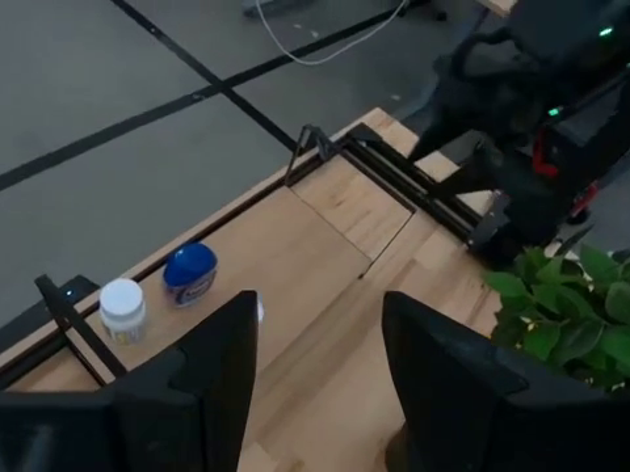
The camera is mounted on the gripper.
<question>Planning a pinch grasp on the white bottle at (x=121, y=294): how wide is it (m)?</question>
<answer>approx. 0.045 m</answer>
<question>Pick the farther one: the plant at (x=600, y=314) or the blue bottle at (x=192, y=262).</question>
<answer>the blue bottle</answer>
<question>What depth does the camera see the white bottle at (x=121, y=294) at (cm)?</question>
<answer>approx. 45.2 cm</answer>
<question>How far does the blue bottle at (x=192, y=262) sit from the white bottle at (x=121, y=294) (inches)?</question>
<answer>approx. 3.4 in</answer>
